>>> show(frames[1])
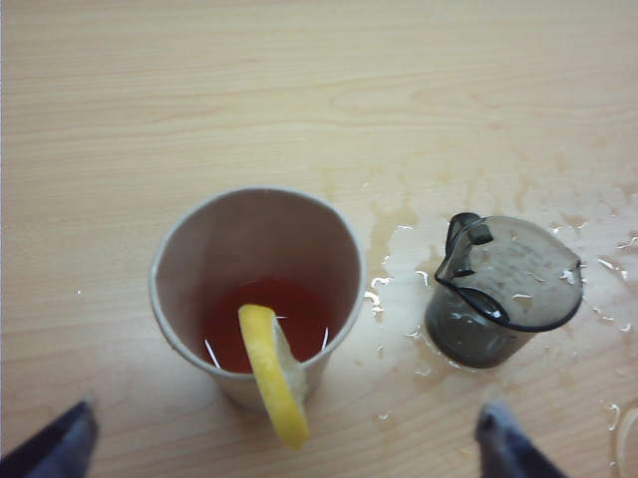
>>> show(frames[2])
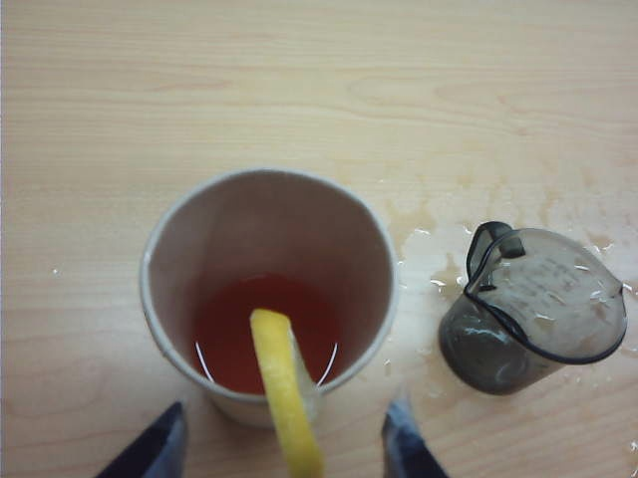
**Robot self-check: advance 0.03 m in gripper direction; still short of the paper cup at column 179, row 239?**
yep

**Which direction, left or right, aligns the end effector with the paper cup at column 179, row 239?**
Left, as far as I can tell.

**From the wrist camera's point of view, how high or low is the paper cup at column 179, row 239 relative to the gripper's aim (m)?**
About 0.011 m up.

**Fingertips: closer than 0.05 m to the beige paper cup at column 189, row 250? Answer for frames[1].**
nope

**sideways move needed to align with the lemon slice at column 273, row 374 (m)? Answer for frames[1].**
Just about 0.005 m left.

